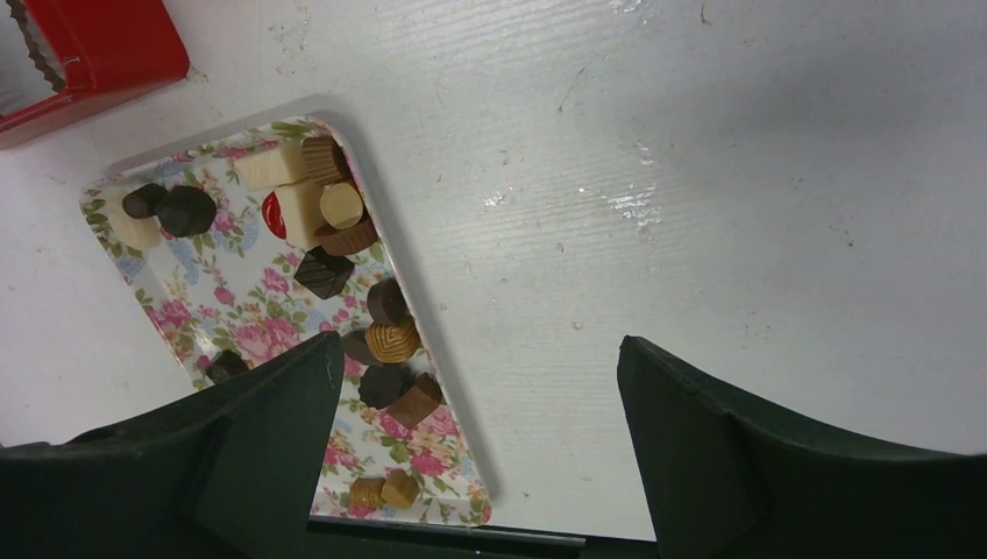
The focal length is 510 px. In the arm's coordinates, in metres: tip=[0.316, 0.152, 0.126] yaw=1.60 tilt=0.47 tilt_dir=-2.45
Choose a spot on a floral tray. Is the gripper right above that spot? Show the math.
Floral tray: pixel (217, 291)
Where the gripper would land: (553, 203)
Error right in the image ≈ -0.226 m
Error up in the image ≈ -0.086 m
Image right, in the arm's axes = (cos(yaw), sin(yaw)) = (cos(1.60), sin(1.60)) = (-0.029, 1.000)
Image up, in the arm's axes = (-sin(yaw), cos(yaw)) = (-1.000, -0.029)
Move = error right * image right + error up * image up = -0.226 * (-0.029, 1.000) + (-0.086) * (-1.000, -0.029) = (0.093, -0.224) m
Target = tip + move = (0.316, 0.152) + (0.093, -0.224) = (0.409, -0.072) m
Length of the move = sqrt(0.093^2 + (-0.224)^2) = 0.243 m
Lined up (within 0.02 m)? 0.243 >= 0.02, so no
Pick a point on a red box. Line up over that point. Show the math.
Red box: pixel (114, 41)
Where the gripper would land: (553, 203)
Error right in the image ≈ -0.202 m
Error up in the image ≈ 0.072 m
Image right, in the arm's axes = (cos(yaw), sin(yaw)) = (cos(1.60), sin(1.60)) = (-0.029, 1.000)
Image up, in the arm's axes = (-sin(yaw), cos(yaw)) = (-1.000, -0.029)
Move = error right * image right + error up * image up = -0.202 * (-0.029, 1.000) + 0.072 * (-1.000, -0.029) = (-0.066, -0.204) m
Target = tip + move = (0.316, 0.152) + (-0.066, -0.204) = (0.250, -0.052) m
Length of the move = sqrt((-0.066)^2 + (-0.204)^2) = 0.214 m
Lined up before the move (within 0.02 m)? 0.214 >= 0.02, so no
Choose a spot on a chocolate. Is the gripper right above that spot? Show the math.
Chocolate: pixel (324, 270)
Where the gripper would land: (553, 203)
Error right in the image ≈ -0.125 m
Error up in the image ≈ -0.047 m
Image right, in the arm's axes = (cos(yaw), sin(yaw)) = (cos(1.60), sin(1.60)) = (-0.029, 1.000)
Image up, in the arm's axes = (-sin(yaw), cos(yaw)) = (-1.000, -0.029)
Move = error right * image right + error up * image up = -0.125 * (-0.029, 1.000) + (-0.047) * (-1.000, -0.029) = (0.051, -0.124) m
Target = tip + move = (0.316, 0.152) + (0.051, -0.124) = (0.367, 0.028) m
Length of the move = sqrt(0.051^2 + (-0.124)^2) = 0.134 m
Lined up (within 0.02 m)? 0.134 >= 0.02, so no
